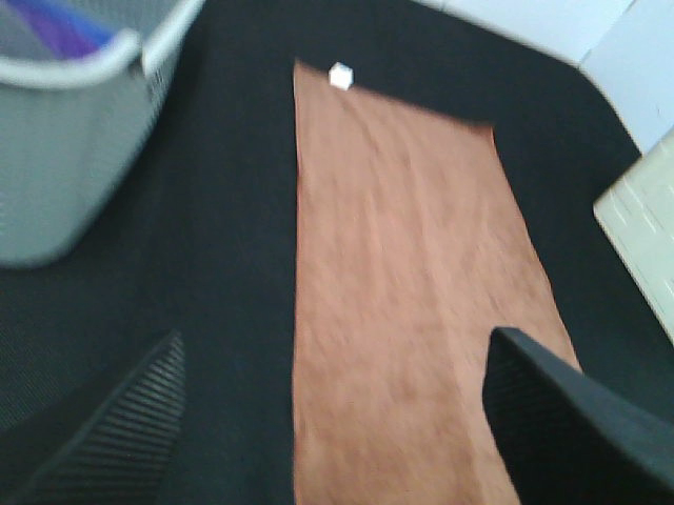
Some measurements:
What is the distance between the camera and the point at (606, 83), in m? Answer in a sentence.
The point at (606, 83) has a depth from the camera of 1.089 m.

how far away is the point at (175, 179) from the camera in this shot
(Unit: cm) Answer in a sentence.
Relative to the camera, the point at (175, 179) sits at a depth of 46.7 cm.

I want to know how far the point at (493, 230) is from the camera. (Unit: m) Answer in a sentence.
In camera coordinates, the point at (493, 230) has a depth of 0.636 m.

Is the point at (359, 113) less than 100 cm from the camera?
yes

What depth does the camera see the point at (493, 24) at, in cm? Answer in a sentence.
From the lens, the point at (493, 24) is about 107.0 cm away.

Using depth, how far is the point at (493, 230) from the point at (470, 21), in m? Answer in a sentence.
Measured in 3D, the distance from the point at (493, 230) to the point at (470, 21) is 0.586 m.

